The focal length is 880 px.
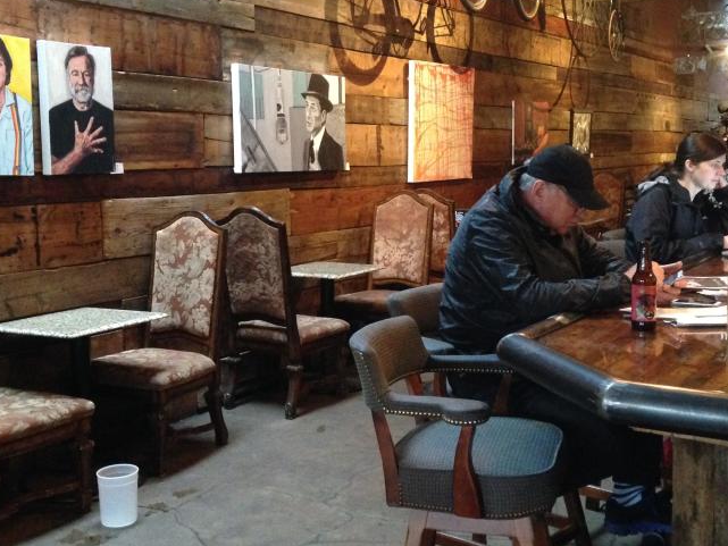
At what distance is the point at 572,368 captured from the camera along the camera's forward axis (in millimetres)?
1983

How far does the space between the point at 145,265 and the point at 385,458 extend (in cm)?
256

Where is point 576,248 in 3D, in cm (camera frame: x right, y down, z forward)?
(78, -9, 325)

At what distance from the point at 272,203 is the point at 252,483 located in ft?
6.38

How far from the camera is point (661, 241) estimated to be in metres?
4.22

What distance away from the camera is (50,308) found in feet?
12.8

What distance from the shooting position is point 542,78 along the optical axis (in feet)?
27.1

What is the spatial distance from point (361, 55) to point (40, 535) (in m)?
3.81

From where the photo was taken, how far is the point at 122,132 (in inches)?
166

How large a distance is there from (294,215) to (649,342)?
3.33 metres

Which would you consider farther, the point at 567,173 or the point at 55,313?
the point at 55,313

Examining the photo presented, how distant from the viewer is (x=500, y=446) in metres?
2.24

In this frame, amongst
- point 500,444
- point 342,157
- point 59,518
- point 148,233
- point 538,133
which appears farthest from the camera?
point 538,133

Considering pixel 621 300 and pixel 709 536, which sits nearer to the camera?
pixel 709 536

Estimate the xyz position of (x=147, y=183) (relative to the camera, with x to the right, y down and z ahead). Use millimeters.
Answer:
(-1097, -454, 4381)

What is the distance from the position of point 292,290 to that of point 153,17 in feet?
5.10

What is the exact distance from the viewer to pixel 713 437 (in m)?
1.67

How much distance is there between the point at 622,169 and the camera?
1018 centimetres

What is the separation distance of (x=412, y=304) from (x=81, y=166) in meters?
1.89

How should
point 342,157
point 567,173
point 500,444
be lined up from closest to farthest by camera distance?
point 500,444 < point 567,173 < point 342,157

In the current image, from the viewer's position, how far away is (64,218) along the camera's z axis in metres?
3.95

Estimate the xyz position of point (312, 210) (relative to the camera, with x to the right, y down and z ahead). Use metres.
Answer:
(-0.33, -0.40, 5.54)

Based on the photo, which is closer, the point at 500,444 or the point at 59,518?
the point at 500,444
